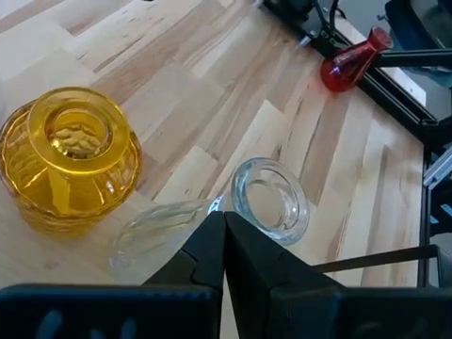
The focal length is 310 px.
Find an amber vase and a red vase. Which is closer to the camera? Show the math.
Amber vase: pixel (70, 159), depth ≈ 13.5 cm
Red vase: pixel (344, 69), depth ≈ 49.2 cm
Compare the depths: 13.5 < 49.2
Answer: amber vase
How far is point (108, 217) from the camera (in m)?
0.229
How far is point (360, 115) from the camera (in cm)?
52.9
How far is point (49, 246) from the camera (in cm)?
20.5
